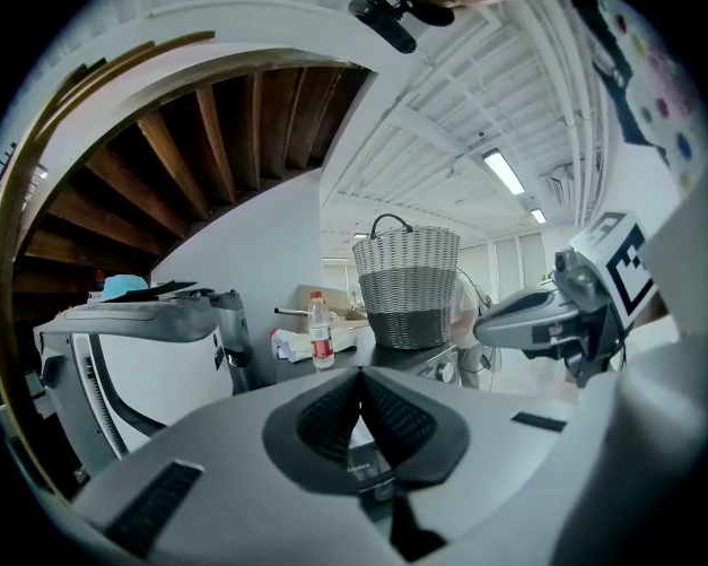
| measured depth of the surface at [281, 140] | 104 centimetres. |
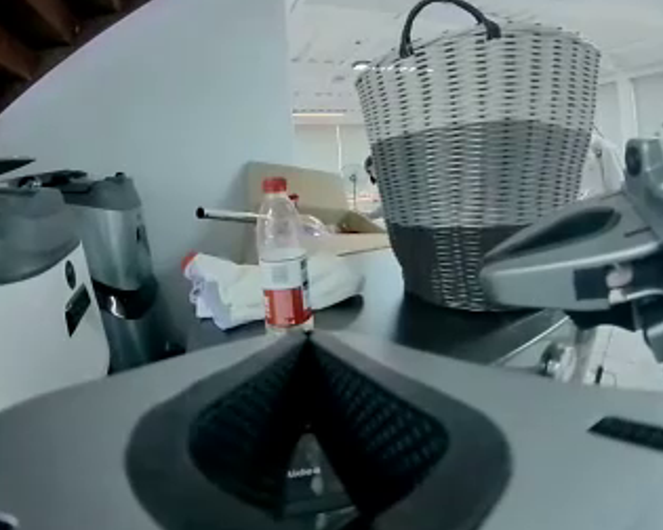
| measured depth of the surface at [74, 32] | 95 centimetres. |
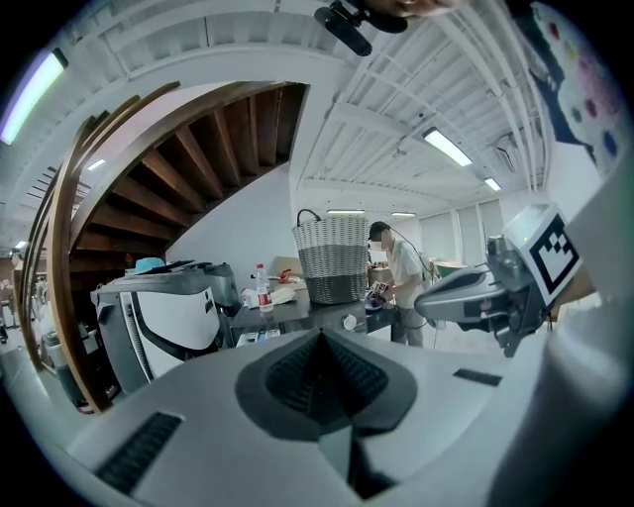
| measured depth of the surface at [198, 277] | 71 centimetres. |
